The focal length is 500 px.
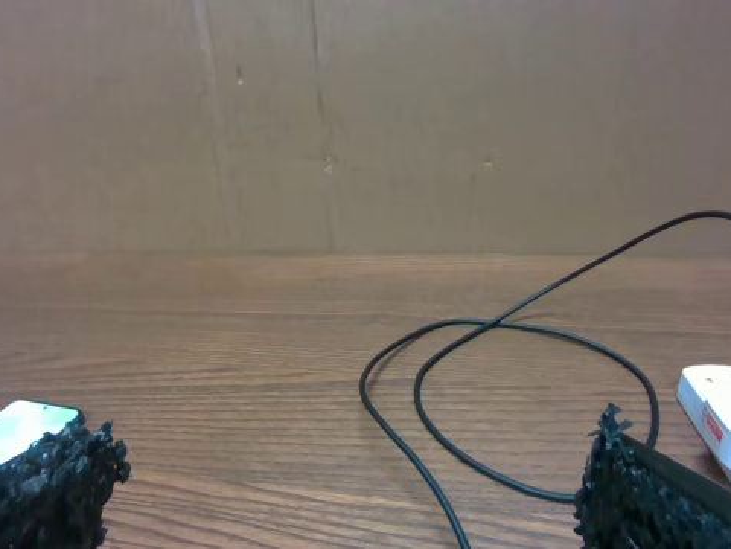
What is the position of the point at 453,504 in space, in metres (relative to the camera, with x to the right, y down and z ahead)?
(0.053, 0.139, 0.300)

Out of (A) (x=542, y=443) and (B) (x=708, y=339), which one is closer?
(A) (x=542, y=443)

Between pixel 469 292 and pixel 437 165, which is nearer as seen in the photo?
pixel 469 292

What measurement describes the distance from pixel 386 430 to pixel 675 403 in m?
0.22

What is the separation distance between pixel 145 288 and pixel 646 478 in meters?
0.61

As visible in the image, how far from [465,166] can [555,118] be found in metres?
0.11

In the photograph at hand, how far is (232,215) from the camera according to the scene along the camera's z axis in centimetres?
66.6

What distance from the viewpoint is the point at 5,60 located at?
2.071ft

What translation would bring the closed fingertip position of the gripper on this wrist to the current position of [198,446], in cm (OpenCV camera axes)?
(-11.8, 9.0, 26.0)

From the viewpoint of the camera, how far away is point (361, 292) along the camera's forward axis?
555 mm

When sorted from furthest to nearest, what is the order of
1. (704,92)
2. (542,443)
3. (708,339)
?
(704,92), (708,339), (542,443)

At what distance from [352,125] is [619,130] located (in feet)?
0.97

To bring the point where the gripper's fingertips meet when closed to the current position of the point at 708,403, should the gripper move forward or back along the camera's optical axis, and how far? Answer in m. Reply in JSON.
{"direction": "forward", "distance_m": 0.207}

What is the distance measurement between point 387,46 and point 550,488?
46.3cm

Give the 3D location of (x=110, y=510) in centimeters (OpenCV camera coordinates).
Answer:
(-16.3, 15.0, 30.9)

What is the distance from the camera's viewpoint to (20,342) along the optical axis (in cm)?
50.2

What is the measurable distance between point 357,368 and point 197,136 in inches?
15.31

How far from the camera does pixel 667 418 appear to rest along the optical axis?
1.154ft

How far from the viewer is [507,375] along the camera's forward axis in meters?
0.41

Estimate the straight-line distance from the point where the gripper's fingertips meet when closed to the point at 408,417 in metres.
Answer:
0.29

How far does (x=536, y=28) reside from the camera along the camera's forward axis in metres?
0.52

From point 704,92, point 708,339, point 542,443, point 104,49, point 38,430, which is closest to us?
point 542,443

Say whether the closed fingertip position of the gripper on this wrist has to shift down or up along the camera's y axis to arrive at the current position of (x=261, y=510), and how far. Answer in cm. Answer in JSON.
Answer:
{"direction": "down", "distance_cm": 11.1}

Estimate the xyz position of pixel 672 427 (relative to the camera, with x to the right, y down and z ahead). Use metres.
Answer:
(0.211, 0.106, 0.344)

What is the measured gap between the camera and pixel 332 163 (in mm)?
613

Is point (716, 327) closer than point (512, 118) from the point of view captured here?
Yes

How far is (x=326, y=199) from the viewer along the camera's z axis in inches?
24.92
